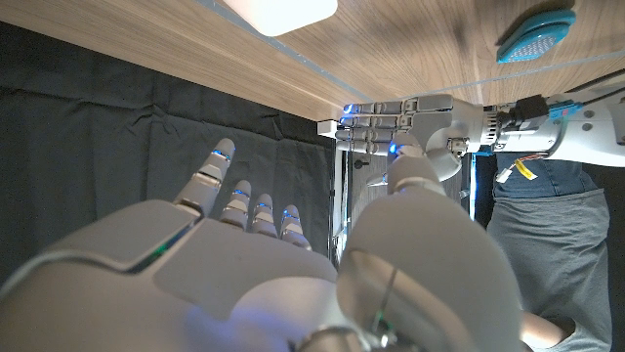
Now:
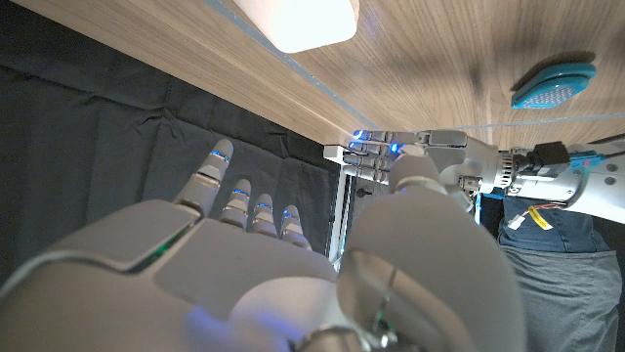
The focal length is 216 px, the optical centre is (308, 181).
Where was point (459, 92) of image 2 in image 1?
[445, 53]
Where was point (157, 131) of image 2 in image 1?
[150, 129]
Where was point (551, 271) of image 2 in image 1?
[542, 215]
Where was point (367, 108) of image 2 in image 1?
[356, 79]
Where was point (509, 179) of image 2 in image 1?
[494, 136]
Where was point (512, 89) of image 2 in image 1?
[496, 44]
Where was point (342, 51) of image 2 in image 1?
[325, 26]
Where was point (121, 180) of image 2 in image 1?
[124, 182]
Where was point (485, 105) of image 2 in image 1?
[472, 62]
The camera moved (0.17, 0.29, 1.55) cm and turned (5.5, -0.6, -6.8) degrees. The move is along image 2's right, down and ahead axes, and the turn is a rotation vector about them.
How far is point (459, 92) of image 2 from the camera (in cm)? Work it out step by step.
Match in image 1: (445, 53)
Lens distortion: small, but non-square pixels can throw off triangulation
Depth ≈ 37.0 cm
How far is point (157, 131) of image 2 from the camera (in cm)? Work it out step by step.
Match in image 1: (150, 129)
Lens distortion: small
With the camera's turn undone = (150, 129) rotated by (-5.5, 0.6, 6.8) degrees = (163, 133)
Disparity in x = 163 - 157 = 6 px, too small to triangulate
Depth ≈ 52.3 cm
